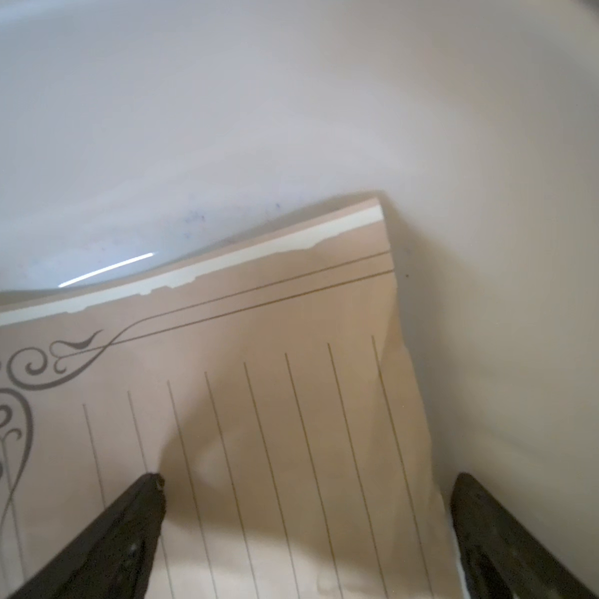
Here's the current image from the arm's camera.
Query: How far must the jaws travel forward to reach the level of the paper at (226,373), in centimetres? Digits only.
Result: 1.9
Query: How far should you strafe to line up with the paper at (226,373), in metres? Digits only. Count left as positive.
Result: 0.022
